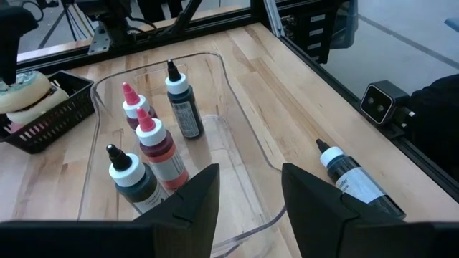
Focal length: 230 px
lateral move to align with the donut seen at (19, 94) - Left by 31.5 centimetres.
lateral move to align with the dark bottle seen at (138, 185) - Left by 9.5 centimetres.
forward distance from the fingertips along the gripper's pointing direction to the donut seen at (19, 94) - 23.0 centimetres.
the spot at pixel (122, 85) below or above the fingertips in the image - Above.
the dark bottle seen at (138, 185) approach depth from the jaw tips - 8.4 centimetres.
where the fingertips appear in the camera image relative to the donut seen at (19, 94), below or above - Below.
